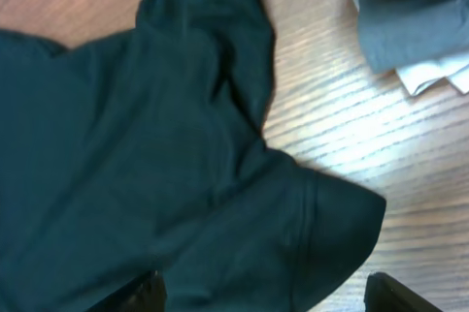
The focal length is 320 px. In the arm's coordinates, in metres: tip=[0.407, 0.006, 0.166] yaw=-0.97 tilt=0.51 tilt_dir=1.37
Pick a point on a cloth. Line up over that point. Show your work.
Cloth: at (125, 182)
Where the gripper would land: (341, 203)
Gap right in the image ≈ -0.223 m
Gap up in the image ≈ 0.007 m
Image right, in the arm's axes = (cos(yaw), sin(yaw)) = (cos(-0.97), sin(-0.97)) = (0.565, -0.825)
Image up, in the arm's axes = (-sin(yaw), cos(yaw)) = (0.825, 0.565)
Move = gap right * image right + gap up * image up = -0.223 * (0.565, -0.825) + 0.007 * (0.825, 0.565) = (-0.120, 0.188) m
Target = tip + move = (0.407, 0.006) + (-0.120, 0.188) = (0.287, 0.194) m
Distance to move = sqrt((-0.120)^2 + 0.188^2) = 0.223 m
Lined up before the move (within 0.02 m)? 0.223 >= 0.02, so no
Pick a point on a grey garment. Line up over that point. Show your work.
Grey garment: at (413, 30)
Where the gripper would land: (341, 203)
Gap right in the image ≈ 0.045 m
Gap up in the image ≈ 0.108 m
Image right, in the arm's axes = (cos(yaw), sin(yaw)) = (cos(-0.97), sin(-0.97)) = (0.565, -0.825)
Image up, in the arm's axes = (-sin(yaw), cos(yaw)) = (0.825, 0.565)
Move = gap right * image right + gap up * image up = 0.045 * (0.565, -0.825) + 0.108 * (0.825, 0.565) = (0.115, 0.024) m
Target = tip + move = (0.407, 0.006) + (0.115, 0.024) = (0.522, 0.030) m
Distance to move = sqrt(0.115^2 + 0.024^2) = 0.117 m
Lined up before the move (within 0.02 m)? 0.117 >= 0.02, so no
